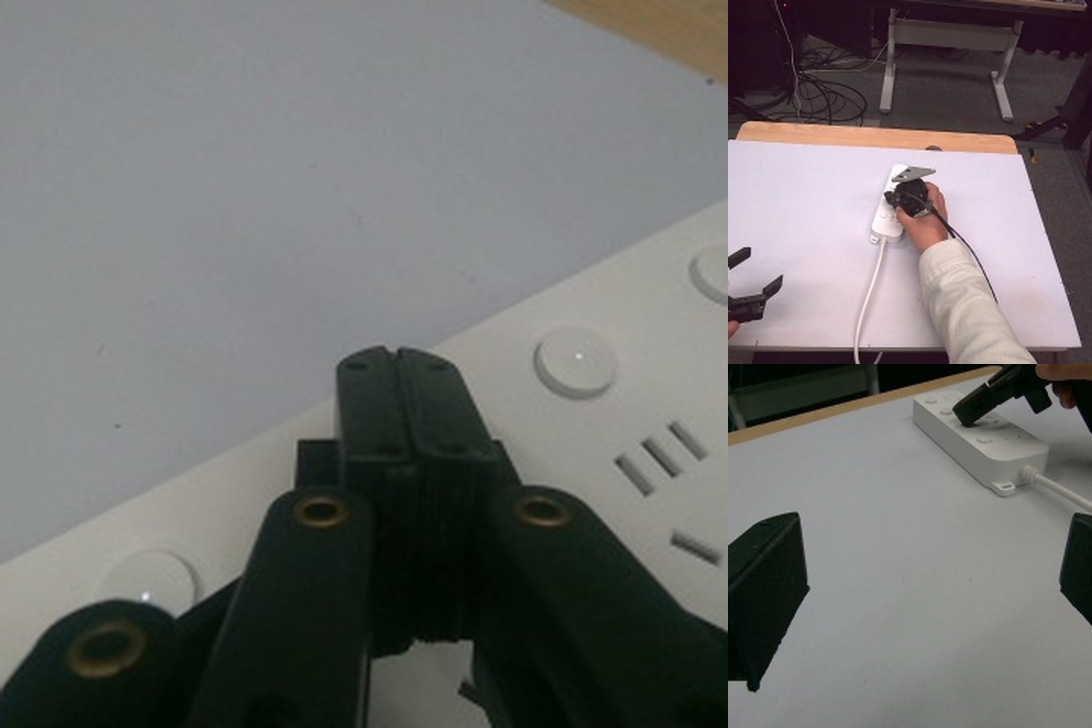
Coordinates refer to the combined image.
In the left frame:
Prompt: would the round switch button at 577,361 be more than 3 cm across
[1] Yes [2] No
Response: 2

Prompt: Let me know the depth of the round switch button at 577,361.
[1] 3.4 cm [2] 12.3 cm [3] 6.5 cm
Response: 2

